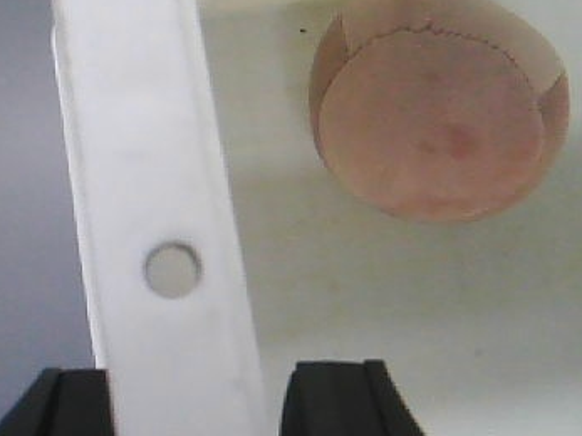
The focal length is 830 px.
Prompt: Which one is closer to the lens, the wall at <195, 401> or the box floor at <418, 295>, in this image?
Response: Pretty sure it's the wall.

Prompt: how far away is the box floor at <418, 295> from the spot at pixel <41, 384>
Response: 0.233 m or so.

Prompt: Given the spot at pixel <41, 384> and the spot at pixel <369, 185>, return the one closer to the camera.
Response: The closer one is the spot at pixel <41, 384>.

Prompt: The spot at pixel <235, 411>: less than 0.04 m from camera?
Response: No

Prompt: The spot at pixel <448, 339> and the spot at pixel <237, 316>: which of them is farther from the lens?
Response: Looks like the spot at pixel <448, 339>.

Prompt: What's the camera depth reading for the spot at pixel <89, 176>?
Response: The camera is 0.089 m from the spot at pixel <89, 176>.

